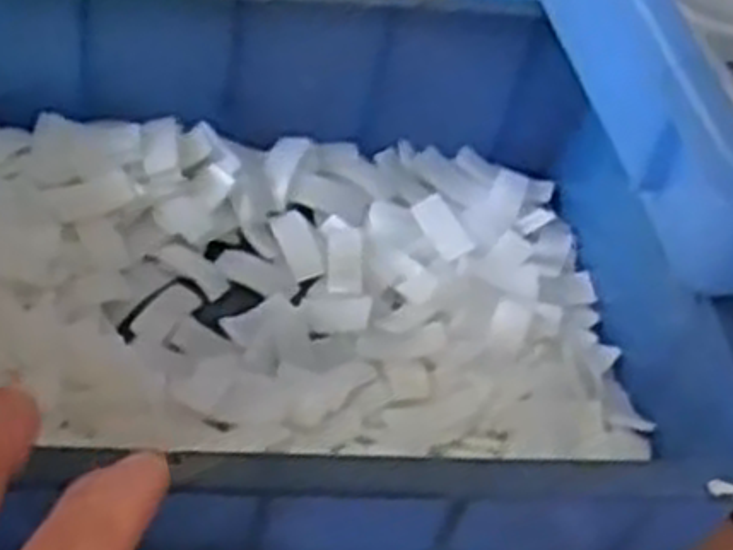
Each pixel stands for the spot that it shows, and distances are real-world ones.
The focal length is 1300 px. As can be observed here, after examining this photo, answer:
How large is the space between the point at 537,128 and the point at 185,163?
139 millimetres

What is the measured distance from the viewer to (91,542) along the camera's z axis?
0.752 feet

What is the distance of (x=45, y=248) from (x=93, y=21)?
0.086 meters

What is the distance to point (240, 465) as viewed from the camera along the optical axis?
13.19 inches

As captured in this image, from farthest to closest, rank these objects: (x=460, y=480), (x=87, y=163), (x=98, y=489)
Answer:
(x=87, y=163) → (x=460, y=480) → (x=98, y=489)

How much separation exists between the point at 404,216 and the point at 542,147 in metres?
0.068

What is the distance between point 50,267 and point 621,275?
202 millimetres

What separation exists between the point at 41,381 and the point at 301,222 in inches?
5.20

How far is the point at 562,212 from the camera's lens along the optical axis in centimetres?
51.6

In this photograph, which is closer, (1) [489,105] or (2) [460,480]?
(2) [460,480]

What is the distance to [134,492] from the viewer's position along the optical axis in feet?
0.796

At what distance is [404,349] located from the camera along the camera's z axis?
458 millimetres

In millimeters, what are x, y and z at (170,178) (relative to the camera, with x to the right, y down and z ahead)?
(-72, -36, 472)

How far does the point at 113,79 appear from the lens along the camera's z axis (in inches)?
18.82

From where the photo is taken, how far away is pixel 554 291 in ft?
1.574

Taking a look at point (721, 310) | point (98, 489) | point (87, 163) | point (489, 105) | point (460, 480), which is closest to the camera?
point (98, 489)

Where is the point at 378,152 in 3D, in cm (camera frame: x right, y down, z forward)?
(0.4, -4.8, 51.8)

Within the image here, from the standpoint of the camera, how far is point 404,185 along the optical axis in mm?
508

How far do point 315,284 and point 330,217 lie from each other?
27 mm

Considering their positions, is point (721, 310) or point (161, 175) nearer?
point (721, 310)

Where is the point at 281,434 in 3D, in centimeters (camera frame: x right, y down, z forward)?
(-2.8, 5.1, 41.7)

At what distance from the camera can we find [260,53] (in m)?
0.478

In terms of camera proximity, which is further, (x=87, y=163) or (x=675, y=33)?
(x=87, y=163)
